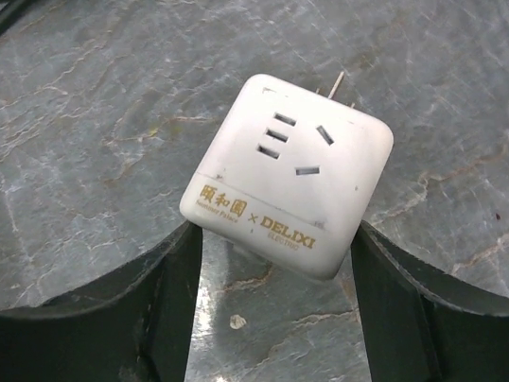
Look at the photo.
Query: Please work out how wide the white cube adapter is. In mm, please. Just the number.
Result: 56
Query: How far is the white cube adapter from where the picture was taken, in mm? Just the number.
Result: 121
